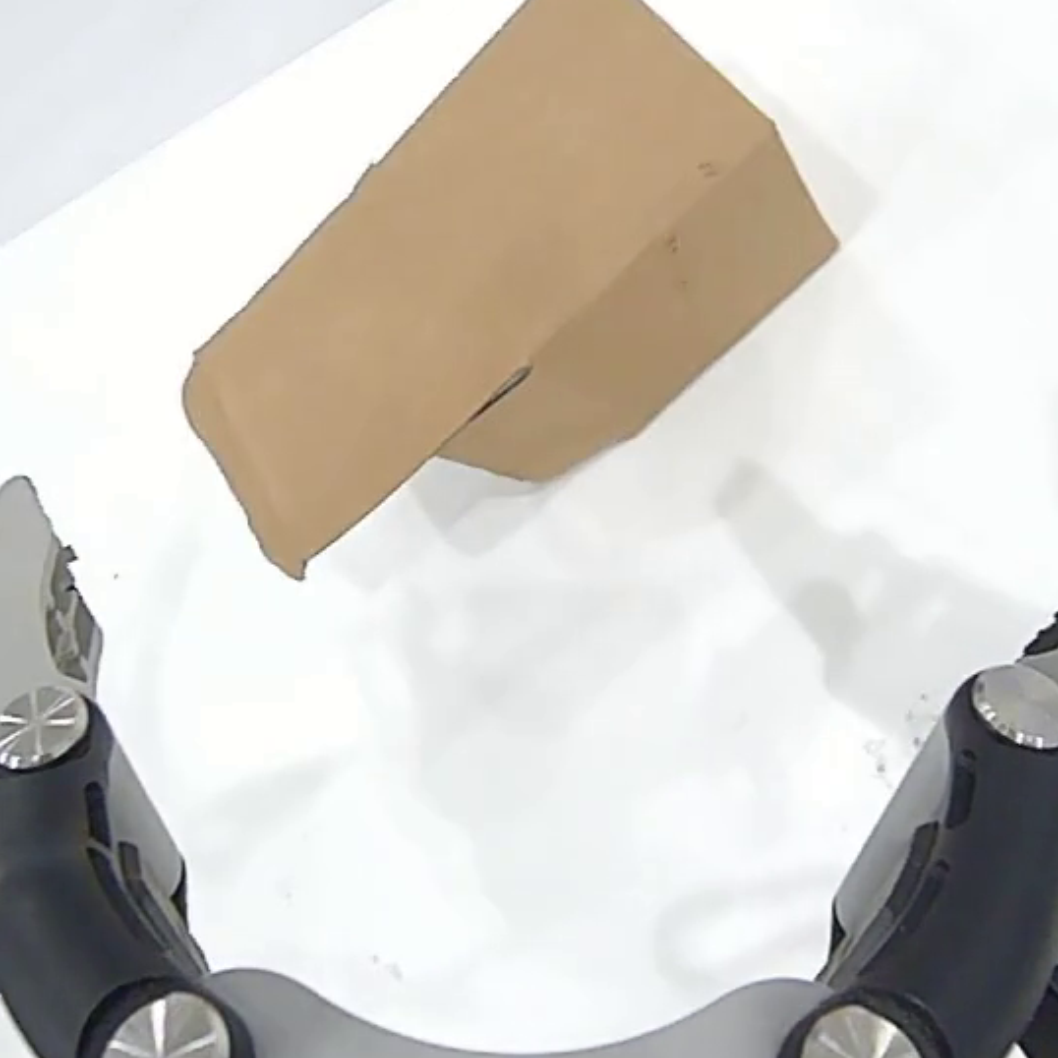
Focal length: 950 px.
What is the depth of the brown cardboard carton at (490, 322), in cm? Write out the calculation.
Physical size ≈ 16.8 cm
Opposite edges: (267, 557), (722, 80)
Size in pixels = sqrt((722 - 267)^2 + (557 - 80)^2) = 659 px
Depth = focal length * physical size / size in pixels = 950 * 16.8 / 659 = 24.2 cm
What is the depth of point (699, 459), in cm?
29.0
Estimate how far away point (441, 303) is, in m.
0.244
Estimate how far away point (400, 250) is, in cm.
25.3
